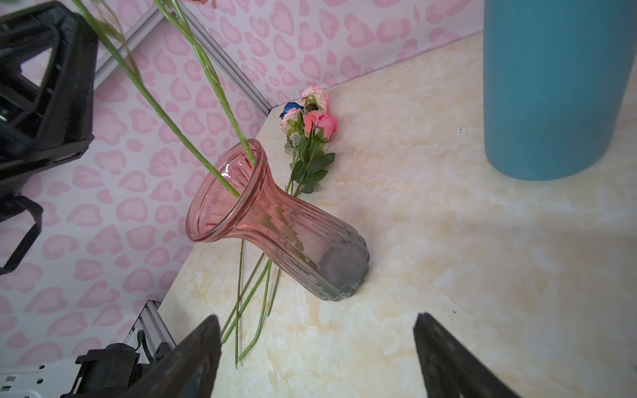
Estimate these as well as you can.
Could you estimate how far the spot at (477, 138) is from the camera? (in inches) 12.2 inches
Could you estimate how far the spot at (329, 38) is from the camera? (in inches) 22.2 inches
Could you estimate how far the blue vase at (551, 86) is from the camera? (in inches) 6.6 inches
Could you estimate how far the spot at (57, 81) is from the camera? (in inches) 5.4 inches
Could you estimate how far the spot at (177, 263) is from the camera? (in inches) 28.4 inches
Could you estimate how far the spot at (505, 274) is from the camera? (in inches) 8.8 inches
